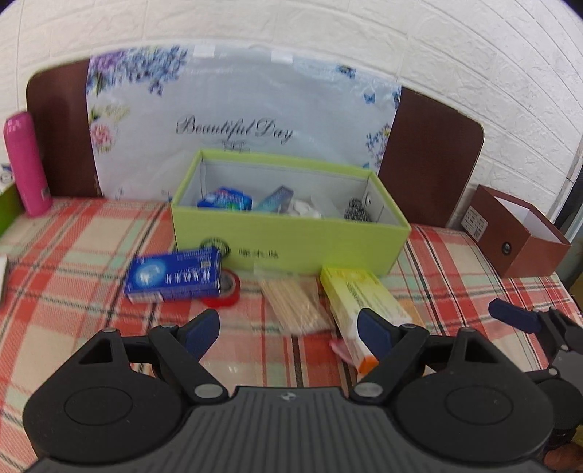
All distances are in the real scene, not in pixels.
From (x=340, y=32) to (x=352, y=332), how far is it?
397mm

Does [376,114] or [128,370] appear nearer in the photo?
[128,370]

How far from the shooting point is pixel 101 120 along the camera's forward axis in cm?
31.4

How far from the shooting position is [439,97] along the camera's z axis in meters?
0.363

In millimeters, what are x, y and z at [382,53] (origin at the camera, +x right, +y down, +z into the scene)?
(146, -296, 319)

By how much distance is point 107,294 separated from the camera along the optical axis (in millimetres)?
264

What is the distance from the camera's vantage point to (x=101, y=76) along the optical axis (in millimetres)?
273

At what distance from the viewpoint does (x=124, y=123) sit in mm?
328

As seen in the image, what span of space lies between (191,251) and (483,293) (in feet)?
1.510

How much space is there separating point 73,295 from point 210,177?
269 mm

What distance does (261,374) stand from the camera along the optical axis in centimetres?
23.7

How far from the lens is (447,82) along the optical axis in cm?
34.4

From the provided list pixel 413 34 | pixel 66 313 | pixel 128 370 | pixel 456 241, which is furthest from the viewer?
pixel 456 241

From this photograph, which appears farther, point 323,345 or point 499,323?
point 499,323

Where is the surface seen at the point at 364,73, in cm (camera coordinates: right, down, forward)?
(11.3, -25.6, 32.9)

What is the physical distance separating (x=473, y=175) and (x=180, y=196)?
55.7 centimetres

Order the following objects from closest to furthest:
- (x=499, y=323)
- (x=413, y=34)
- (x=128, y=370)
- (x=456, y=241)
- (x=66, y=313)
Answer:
(x=128, y=370), (x=66, y=313), (x=413, y=34), (x=499, y=323), (x=456, y=241)

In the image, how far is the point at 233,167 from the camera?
0.400 meters

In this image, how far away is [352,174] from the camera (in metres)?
0.421

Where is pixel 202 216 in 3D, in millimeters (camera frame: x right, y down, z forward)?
(-88, -31, 271)

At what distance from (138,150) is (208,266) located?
0.244 metres

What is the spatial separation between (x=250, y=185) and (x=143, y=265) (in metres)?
0.213
